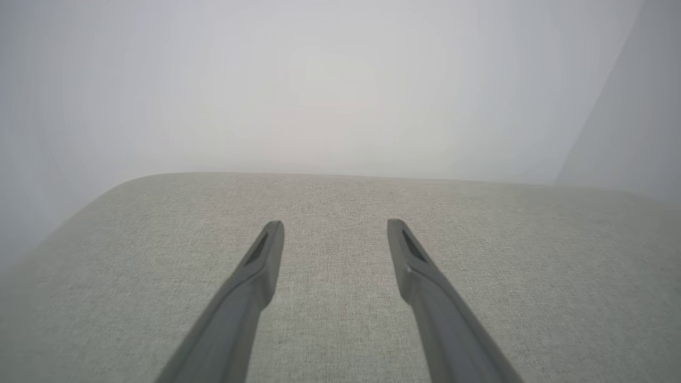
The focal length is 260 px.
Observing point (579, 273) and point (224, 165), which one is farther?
point (224, 165)

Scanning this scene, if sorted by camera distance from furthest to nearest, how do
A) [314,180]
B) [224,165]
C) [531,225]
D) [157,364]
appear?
[224,165] → [314,180] → [531,225] → [157,364]

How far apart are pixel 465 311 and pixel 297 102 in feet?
1.826

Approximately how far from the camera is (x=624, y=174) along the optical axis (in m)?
0.732

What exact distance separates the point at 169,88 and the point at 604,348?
2.433 ft

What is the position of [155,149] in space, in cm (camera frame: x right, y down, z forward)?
(-42.5, -7.4, 58.9)

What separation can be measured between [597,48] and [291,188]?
0.741m

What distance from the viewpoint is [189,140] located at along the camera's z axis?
0.586 m

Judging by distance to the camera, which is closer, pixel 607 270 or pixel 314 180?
pixel 607 270

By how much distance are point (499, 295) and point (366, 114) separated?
0.446m

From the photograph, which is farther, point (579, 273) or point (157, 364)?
point (579, 273)

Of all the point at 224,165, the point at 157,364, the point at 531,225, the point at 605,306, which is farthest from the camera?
the point at 224,165

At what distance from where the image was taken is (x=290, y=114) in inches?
22.69

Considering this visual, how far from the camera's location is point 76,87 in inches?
20.24

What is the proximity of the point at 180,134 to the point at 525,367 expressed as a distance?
2.228 feet

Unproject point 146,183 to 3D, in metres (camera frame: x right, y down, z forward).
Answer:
(-0.320, 0.004, 0.421)

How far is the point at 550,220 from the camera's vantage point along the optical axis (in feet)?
1.151

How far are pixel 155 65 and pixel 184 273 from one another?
1.546 feet

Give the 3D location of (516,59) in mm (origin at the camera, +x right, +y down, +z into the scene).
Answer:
(387, -265, 555)

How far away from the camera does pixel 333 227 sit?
1.017 feet

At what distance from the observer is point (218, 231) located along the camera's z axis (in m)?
0.302

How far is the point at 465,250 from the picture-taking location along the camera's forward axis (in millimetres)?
285

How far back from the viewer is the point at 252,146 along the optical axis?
23.71 inches
